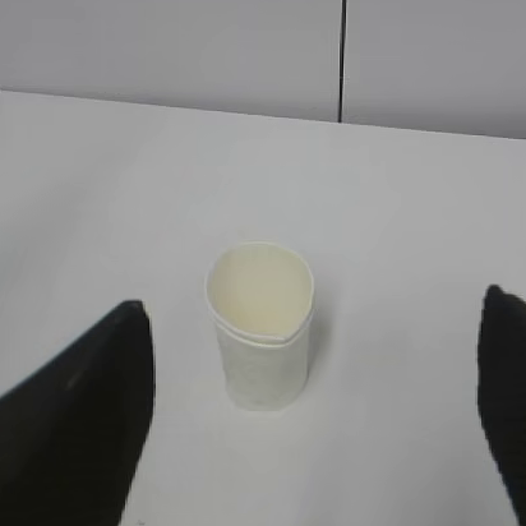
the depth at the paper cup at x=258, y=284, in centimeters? 40.6 centimeters
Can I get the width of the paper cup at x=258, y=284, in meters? 0.053 meters
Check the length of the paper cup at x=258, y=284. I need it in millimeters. 104 millimeters
